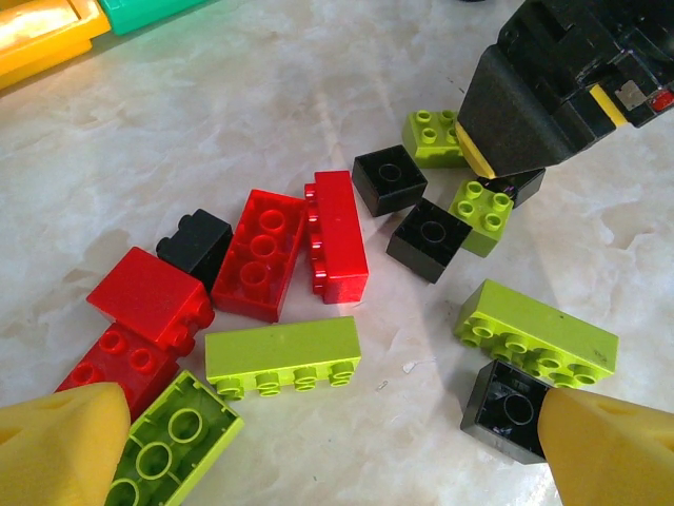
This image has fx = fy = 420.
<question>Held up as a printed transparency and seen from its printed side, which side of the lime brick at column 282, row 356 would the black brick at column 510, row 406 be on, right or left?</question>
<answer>right</answer>
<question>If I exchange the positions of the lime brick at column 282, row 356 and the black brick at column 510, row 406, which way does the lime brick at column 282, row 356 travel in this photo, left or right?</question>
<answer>right</answer>
